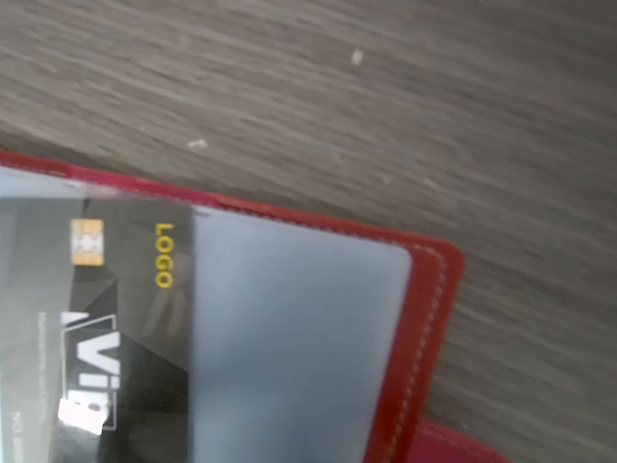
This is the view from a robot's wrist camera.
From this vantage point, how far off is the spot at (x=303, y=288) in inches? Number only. 3.6
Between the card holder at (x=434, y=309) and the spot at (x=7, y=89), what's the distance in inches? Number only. 5.0
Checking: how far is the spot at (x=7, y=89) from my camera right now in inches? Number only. 3.7
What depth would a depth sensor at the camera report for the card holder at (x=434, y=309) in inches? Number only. 4.0
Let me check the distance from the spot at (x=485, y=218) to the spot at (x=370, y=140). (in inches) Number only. 1.2
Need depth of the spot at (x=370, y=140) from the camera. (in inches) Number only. 3.9
